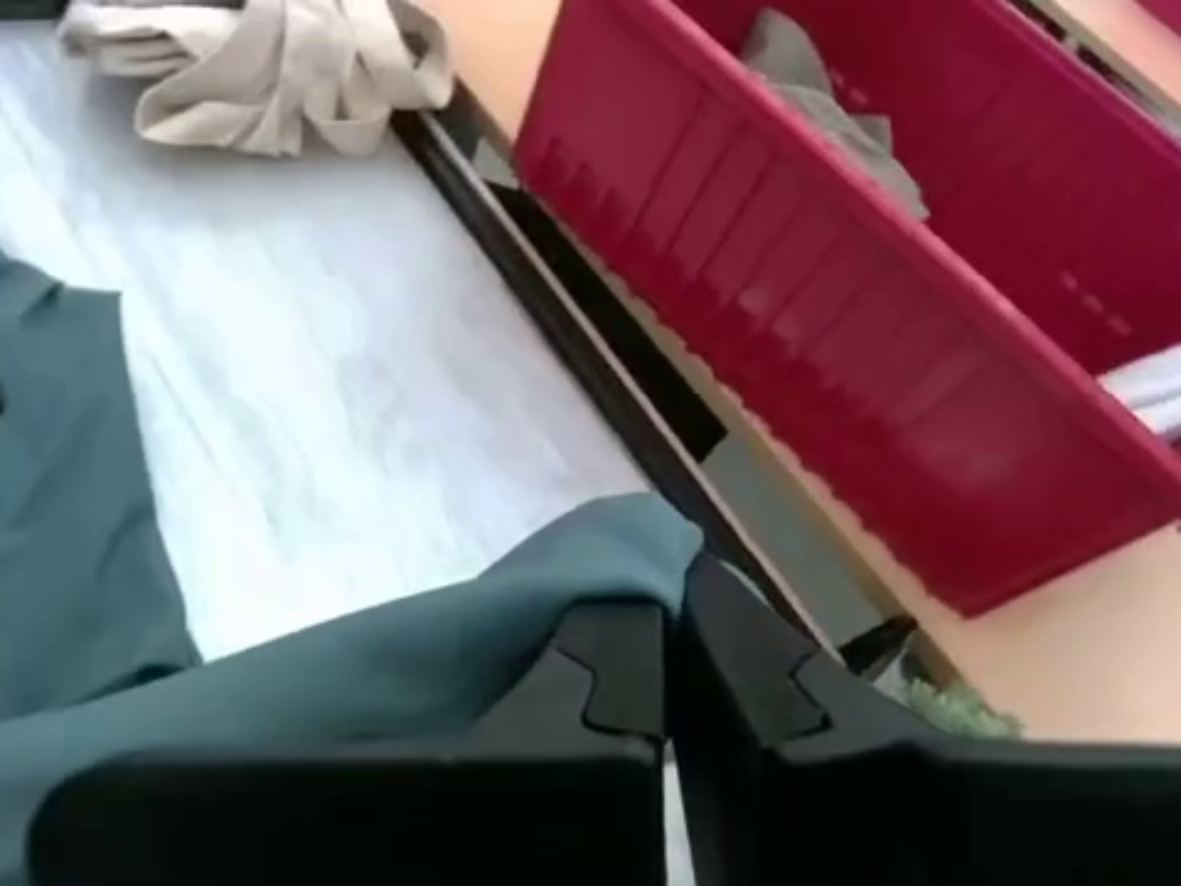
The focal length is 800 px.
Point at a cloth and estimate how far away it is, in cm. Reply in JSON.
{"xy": [266, 65], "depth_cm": 55.6}
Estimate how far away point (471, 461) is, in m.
0.543
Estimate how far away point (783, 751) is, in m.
0.060
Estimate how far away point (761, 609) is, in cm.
8.2
